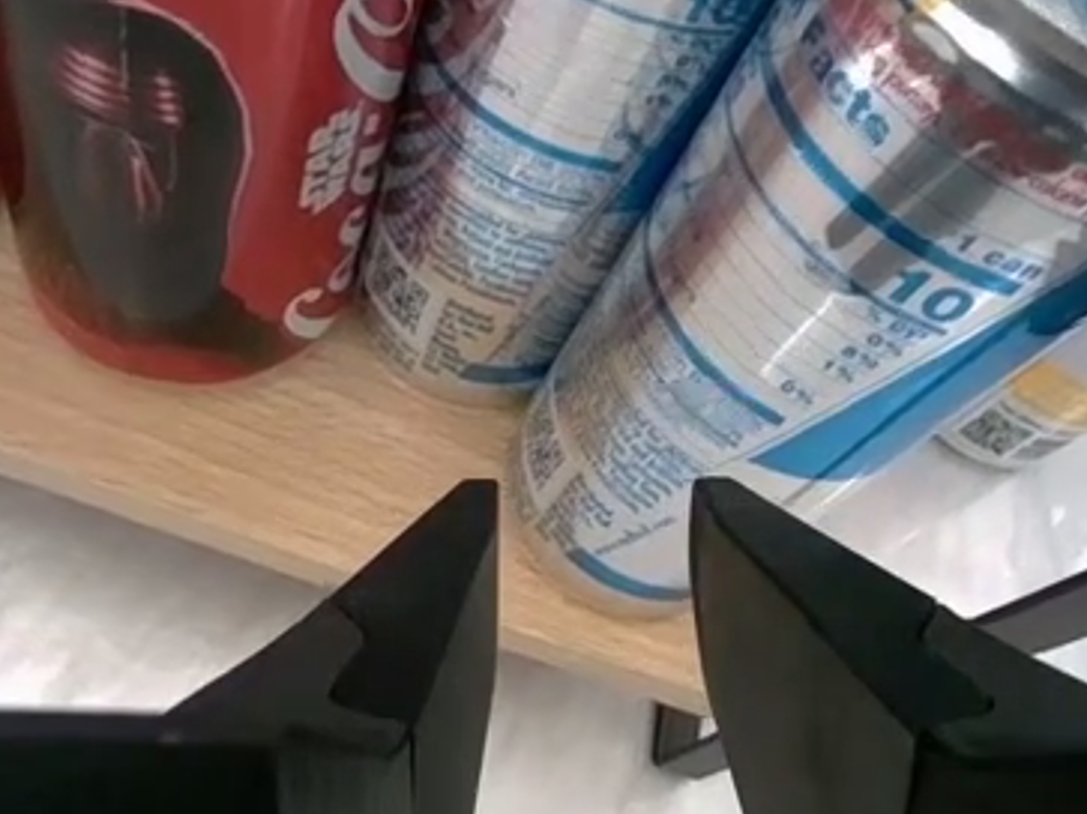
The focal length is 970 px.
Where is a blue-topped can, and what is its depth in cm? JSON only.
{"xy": [1055, 61], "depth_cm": 8.6}
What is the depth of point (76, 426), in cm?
17.9
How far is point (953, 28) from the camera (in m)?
0.089
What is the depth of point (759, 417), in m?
0.132
